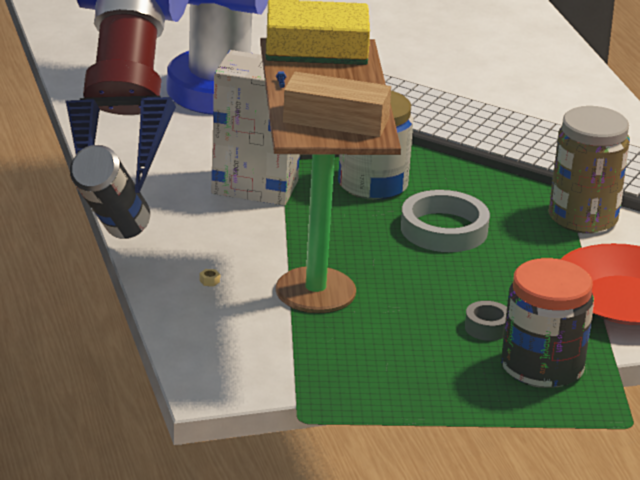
| camera depth of the nut at (209, 277) | 7 feet |
| the jar at (547, 323) camera range | 7 feet |
| the sponge at (318, 32) distance to camera | 7 feet |
| sensor-to-point at (532, 218) distance | 8 feet |
